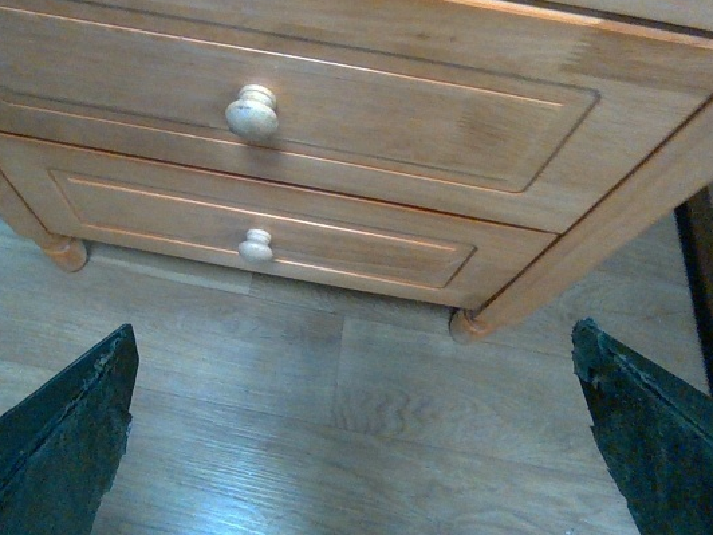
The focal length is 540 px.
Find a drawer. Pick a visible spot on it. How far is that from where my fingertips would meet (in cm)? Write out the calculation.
Where the fingertips would meet: pixel (345, 339), depth ≈ 10.0 cm
Drawer: pixel (161, 207), depth ≈ 37.9 cm
Forward = object depth - fingertip depth = 37.9 - 10.0 = 27.9 cm
Right of the fingertips ≈ -10.9 cm
Down from the fingertips ≈ -3.1 cm
Distance = sqrt(forward^2 + right^2 + down^2) = sqrt(27.9^2 + (-10.9)^2 + (-3.1)^2) = 30.1 cm
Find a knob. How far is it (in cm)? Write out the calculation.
Pixel: (251, 115)
Opposite edges: (239, 135), (271, 92)
Size in the image = sqrt((271 - 239)^2 + (135 - 92)^2) = 54 px
Physical size ≈ 2.5 cm
Depth = focal length * physical size / size in the image = 540 * 2.5 / 54 = 25.0 cm
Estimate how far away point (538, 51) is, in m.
0.205
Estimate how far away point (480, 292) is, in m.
0.420
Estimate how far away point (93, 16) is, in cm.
22.9
